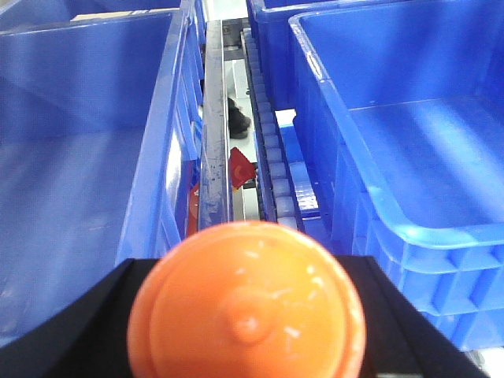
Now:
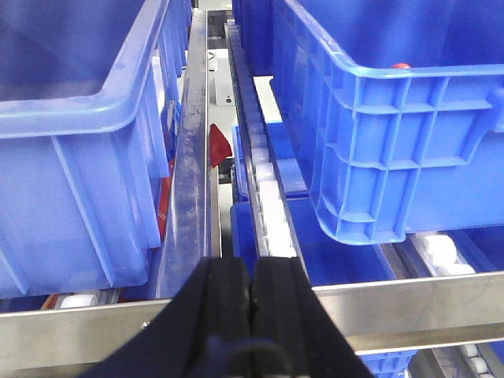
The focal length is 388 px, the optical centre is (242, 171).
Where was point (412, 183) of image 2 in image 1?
[469, 321]
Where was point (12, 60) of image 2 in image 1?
[23, 117]
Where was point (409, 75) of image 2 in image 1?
[470, 245]
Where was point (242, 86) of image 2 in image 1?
[264, 126]
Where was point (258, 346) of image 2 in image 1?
on the gripper
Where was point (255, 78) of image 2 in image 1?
[277, 112]
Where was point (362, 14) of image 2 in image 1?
[394, 44]
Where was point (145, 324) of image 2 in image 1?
out of view
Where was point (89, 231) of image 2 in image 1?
out of view
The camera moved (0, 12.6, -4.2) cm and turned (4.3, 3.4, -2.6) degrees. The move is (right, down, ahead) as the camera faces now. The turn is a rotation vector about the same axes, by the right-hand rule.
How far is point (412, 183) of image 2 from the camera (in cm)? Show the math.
Match in image 1: (469, 321)
Lens distortion: small
With the camera's turn undone = (469, 321) rotated by (-4.3, -3.4, 2.6) degrees = (438, 360)
Disparity in y = 360 − 183 = 177 px
Pixels from centre = 360 − 171 = 189 px
Depth = (focal length × move down − pixels from centre × move ahead) / disparity = (388 × 12.6 − 189 × (-4.2)) / 177 = (4888.8 − (-793.8)) / 177 = 5682.6 / 177 = 32.1 cm
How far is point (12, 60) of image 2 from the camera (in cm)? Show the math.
Match in image 1: (23, 117)
Lens distortion: small
With the camera's turn undone = (23, 117) rotated by (-4.3, -3.4, 2.6) degrees = (-4, 134)
Disparity in y = 134 − 60 = 74 px
Pixels from centre = 134 − 171 = -37 px
Depth = (focal length × move down − pixels from centre × move ahead) / disparity = (388 × 12.6 − (-37) × (-4.2)) / 74 = (4888.8 − 155.4) / 74 = 4733.4 / 74 = 64.0 cm
